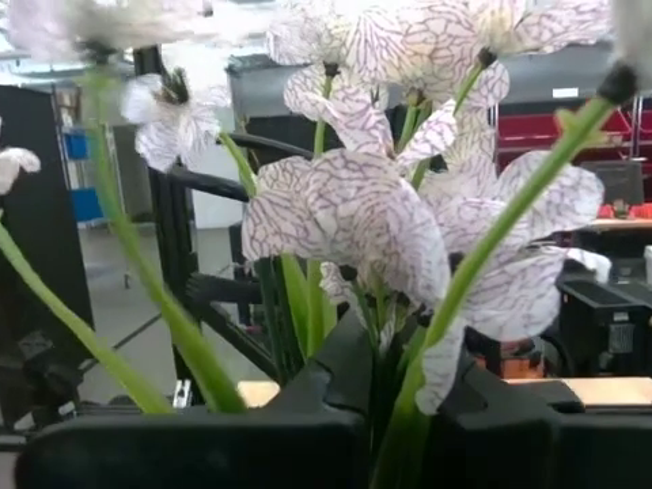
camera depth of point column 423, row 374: 0.072 metres
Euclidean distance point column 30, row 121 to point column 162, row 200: 2.559 metres
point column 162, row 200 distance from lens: 0.586 metres
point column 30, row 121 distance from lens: 2.566 metres
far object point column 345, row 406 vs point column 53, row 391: point column 53, row 391
